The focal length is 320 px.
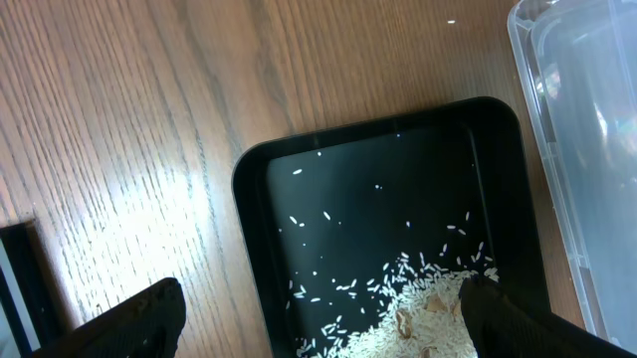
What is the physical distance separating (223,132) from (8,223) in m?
0.162

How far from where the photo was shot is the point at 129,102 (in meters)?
0.227

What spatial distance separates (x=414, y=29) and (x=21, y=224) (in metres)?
0.317

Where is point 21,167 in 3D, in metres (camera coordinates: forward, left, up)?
(0.223, 0.209, 0.009)

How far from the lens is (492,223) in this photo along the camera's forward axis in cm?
25.0

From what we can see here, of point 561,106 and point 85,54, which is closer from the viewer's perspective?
point 85,54

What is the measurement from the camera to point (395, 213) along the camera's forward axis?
244mm

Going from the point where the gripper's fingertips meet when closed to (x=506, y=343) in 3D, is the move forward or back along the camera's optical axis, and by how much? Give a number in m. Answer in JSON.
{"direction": "back", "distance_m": 0.020}

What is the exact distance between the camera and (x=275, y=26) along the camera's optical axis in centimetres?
23.2

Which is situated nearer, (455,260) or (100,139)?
(100,139)

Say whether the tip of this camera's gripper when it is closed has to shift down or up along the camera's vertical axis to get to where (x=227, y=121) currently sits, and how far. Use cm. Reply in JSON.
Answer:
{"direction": "up", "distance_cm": 7.6}

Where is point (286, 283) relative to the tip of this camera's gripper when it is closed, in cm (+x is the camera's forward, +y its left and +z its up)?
(14.5, 2.5, -4.4)

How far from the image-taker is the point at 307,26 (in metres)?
0.234

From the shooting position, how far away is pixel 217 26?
0.751 ft

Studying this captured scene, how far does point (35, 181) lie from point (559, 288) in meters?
0.409

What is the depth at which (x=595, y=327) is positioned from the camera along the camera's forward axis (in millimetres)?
267

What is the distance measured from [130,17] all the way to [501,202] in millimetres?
296

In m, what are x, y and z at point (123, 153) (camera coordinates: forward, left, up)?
(0.229, 0.141, 0.019)

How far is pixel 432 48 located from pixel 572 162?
146 mm

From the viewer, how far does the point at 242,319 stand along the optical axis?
0.801ft

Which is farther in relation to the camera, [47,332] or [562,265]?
[562,265]

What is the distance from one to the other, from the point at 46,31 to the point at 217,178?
0.152 m

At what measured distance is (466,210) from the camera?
250mm

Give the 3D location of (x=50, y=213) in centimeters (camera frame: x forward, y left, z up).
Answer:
(22.6, 19.2, -2.4)

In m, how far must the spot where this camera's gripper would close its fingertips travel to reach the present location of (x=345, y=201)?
0.147
